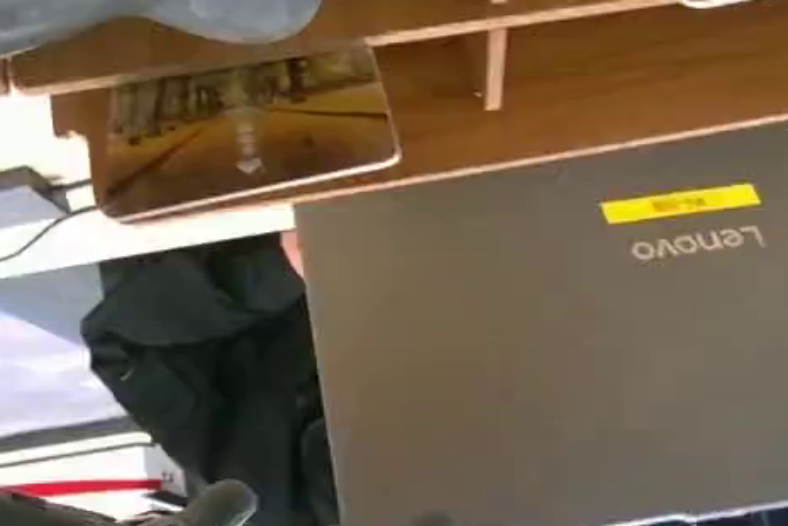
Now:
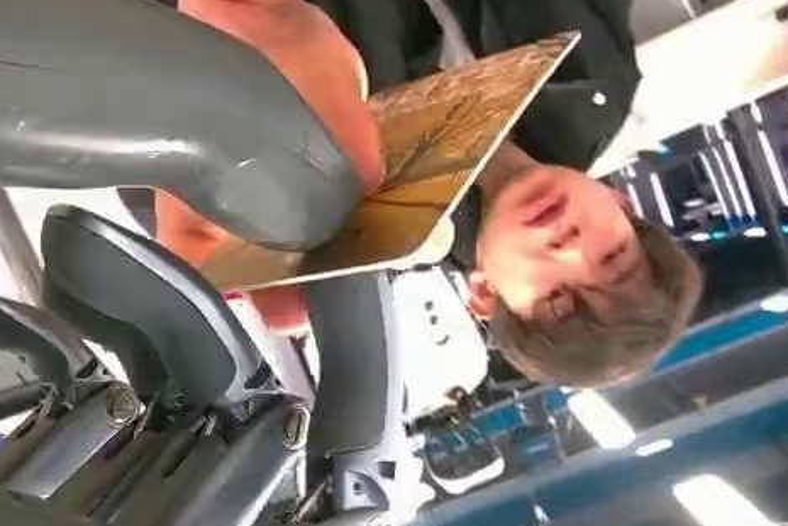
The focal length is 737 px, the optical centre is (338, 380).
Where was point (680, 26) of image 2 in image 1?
hidden
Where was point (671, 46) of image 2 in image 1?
hidden
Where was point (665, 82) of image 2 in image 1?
hidden
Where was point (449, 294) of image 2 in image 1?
out of view
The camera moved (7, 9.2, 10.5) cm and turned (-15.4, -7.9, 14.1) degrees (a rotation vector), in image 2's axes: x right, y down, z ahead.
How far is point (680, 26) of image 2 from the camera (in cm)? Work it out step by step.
Same point in image 1: hidden, so can't triangulate
Estimated depth: about 269.5 cm
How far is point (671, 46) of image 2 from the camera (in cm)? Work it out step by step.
Same point in image 1: hidden, so can't triangulate
Estimated depth: about 271.6 cm
